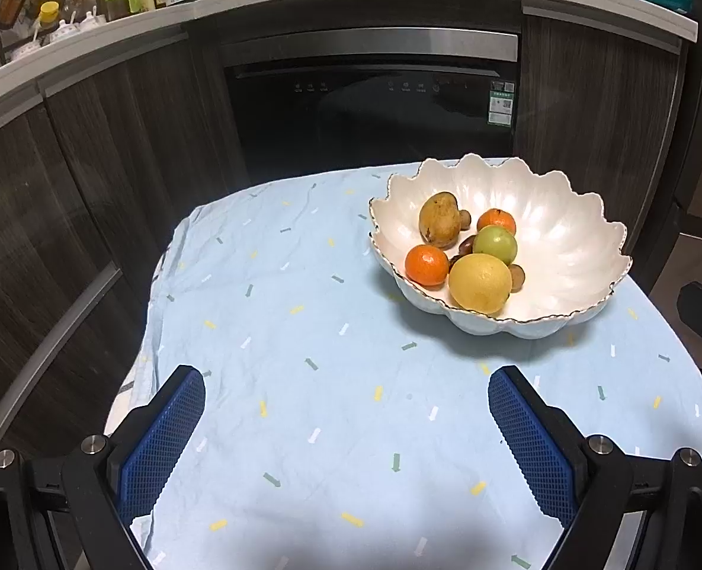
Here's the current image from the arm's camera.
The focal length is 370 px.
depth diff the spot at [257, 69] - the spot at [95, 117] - 19.8 cm
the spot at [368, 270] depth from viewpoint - 40.5 cm
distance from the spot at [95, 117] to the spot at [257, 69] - 34.4 cm
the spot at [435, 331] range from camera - 33.7 cm
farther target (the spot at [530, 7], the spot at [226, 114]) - the spot at [226, 114]
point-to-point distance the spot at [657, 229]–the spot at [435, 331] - 60.4 cm
